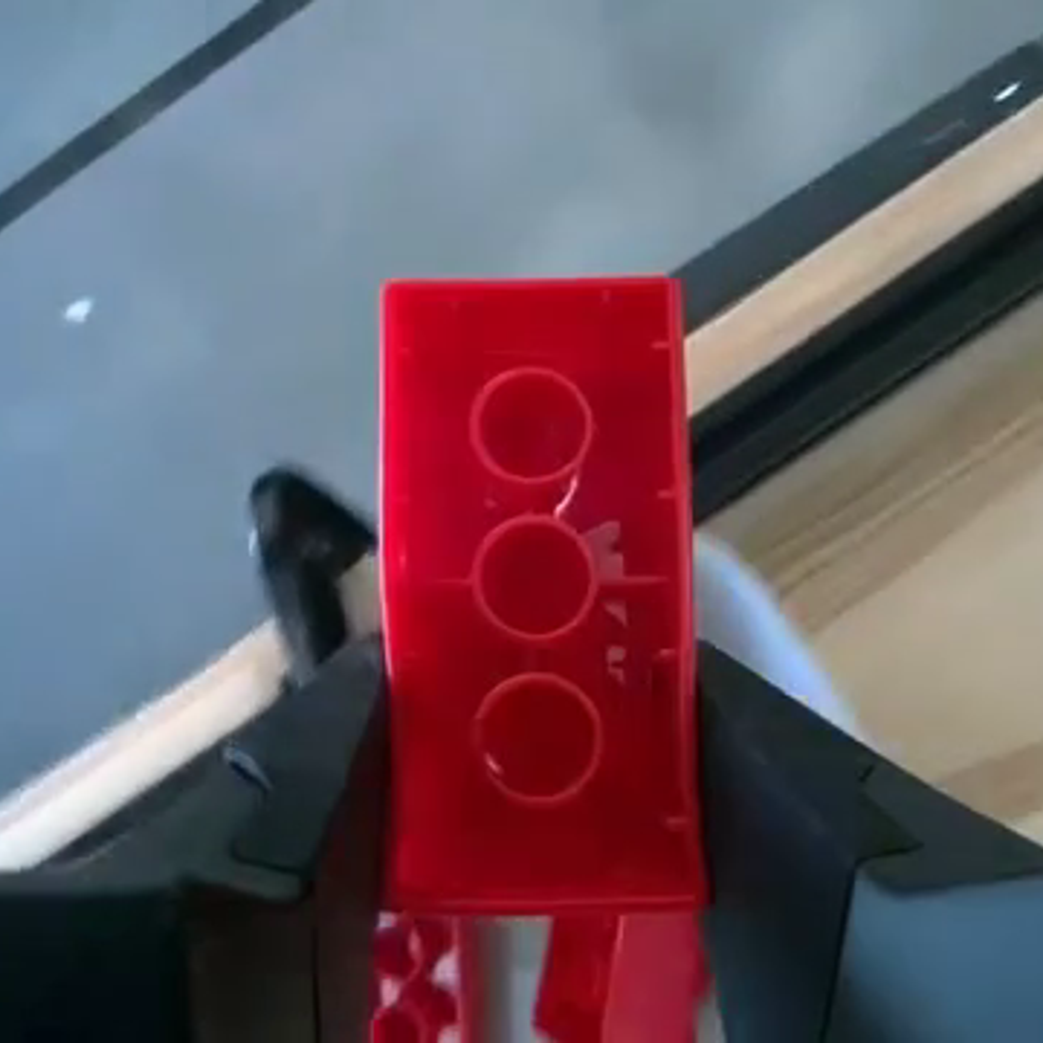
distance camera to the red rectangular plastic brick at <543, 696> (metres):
0.094
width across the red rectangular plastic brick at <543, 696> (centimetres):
3.1
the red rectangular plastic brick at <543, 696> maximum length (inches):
2.5
